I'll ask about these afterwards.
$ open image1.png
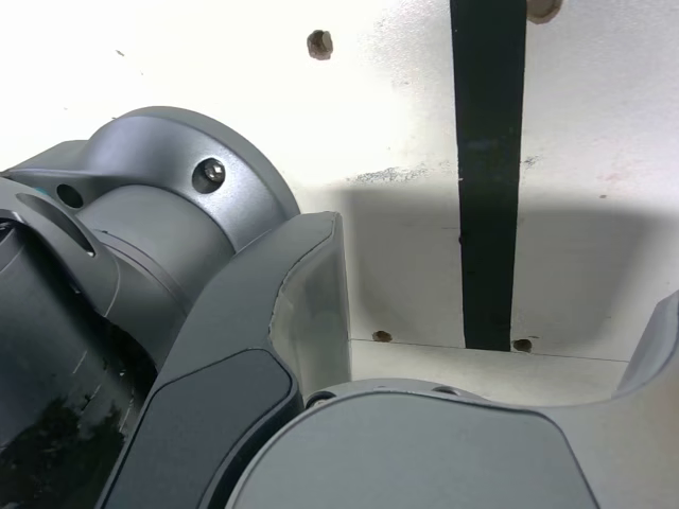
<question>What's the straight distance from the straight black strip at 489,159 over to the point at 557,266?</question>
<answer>0.052 m</answer>
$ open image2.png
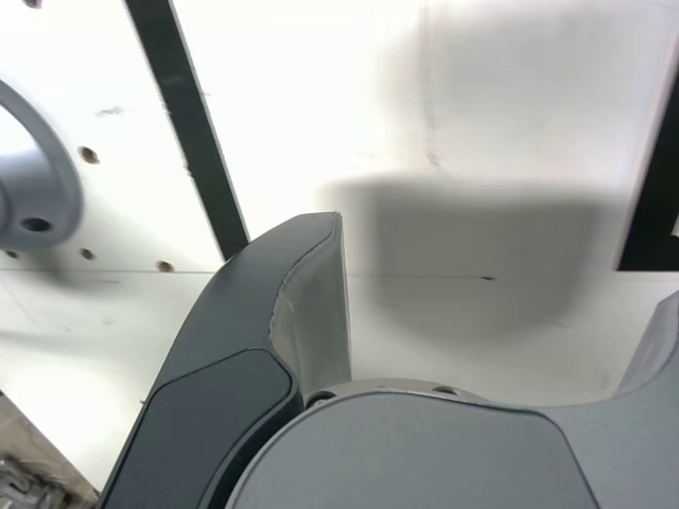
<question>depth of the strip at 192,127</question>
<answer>0.183 m</answer>
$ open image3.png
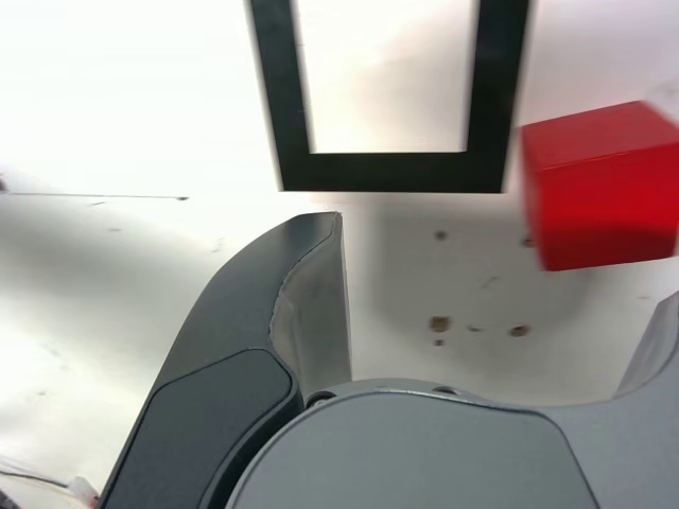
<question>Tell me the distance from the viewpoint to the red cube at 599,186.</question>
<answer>0.120 m</answer>
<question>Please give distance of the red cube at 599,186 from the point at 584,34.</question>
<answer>0.054 m</answer>
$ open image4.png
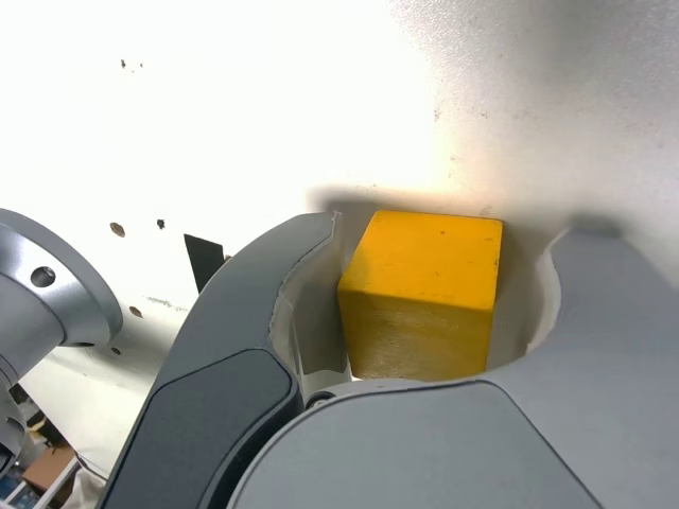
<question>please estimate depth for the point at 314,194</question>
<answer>0.146 m</answer>
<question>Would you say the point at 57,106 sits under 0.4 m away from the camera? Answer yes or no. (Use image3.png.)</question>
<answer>yes</answer>
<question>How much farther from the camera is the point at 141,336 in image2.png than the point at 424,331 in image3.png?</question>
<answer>0.060 m</answer>
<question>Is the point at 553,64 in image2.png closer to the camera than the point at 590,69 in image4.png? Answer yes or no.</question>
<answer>no</answer>
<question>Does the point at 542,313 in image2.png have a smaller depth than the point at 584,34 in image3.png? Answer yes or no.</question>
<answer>no</answer>
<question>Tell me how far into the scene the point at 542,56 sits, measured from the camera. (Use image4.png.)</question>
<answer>0.097 m</answer>
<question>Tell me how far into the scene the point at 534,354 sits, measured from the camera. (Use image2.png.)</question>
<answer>0.220 m</answer>
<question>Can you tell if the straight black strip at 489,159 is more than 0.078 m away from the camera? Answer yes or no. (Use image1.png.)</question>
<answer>yes</answer>
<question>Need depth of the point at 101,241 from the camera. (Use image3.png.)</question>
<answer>0.235 m</answer>
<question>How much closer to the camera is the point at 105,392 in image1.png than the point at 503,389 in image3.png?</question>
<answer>0.126 m</answer>
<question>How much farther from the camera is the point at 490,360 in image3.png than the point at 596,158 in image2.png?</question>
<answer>0.072 m</answer>
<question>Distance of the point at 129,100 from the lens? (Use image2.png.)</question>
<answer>0.181 m</answer>
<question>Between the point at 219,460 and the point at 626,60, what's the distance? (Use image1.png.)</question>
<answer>0.138 m</answer>
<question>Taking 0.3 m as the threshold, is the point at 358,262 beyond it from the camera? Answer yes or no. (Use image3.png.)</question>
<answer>no</answer>
